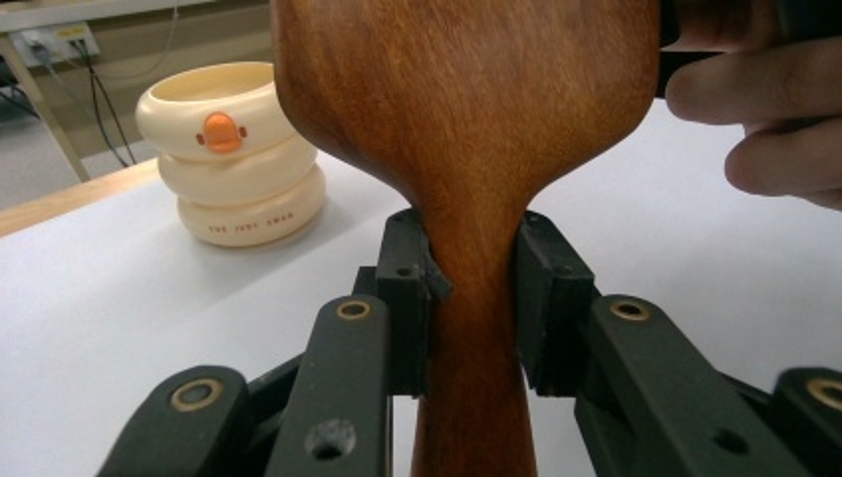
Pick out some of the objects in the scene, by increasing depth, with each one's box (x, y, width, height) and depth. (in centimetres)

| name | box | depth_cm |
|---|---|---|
| cream ribbed cup | [135, 62, 191, 184] | 25.9 |
| white power outlet | [10, 22, 89, 46] | 114.7 |

